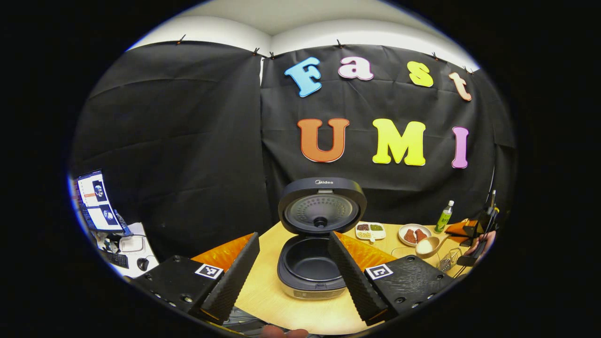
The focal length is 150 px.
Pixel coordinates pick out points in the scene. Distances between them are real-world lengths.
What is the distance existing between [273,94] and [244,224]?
3.404ft

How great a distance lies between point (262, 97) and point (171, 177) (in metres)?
0.819

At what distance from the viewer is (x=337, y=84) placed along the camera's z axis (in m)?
0.744

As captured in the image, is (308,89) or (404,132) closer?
(404,132)

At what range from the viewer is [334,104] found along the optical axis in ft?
2.571

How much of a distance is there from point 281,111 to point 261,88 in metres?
0.281

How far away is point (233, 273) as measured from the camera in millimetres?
68

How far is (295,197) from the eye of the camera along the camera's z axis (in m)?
0.319

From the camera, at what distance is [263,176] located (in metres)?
1.026

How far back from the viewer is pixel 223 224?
81.7cm

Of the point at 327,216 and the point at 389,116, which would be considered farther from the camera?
the point at 389,116

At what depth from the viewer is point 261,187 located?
1020 mm

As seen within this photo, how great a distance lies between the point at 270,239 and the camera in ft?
1.911

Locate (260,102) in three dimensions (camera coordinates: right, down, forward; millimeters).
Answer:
(-270, -538, 920)

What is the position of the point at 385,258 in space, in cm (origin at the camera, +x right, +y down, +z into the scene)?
(6.5, 7.6, 8.0)

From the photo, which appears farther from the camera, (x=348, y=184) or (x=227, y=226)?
(x=227, y=226)

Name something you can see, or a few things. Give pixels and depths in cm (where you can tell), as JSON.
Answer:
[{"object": "monitor", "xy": [96, 202]}, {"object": "spoon", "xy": [425, 245]}, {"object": "rice cooker", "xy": [311, 266], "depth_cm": 37.6}, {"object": "small divided dish", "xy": [371, 230], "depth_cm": 59.8}]

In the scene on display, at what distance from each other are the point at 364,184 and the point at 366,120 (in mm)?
406
